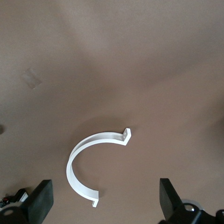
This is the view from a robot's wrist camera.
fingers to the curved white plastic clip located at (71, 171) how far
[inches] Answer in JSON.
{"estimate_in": 9.1}
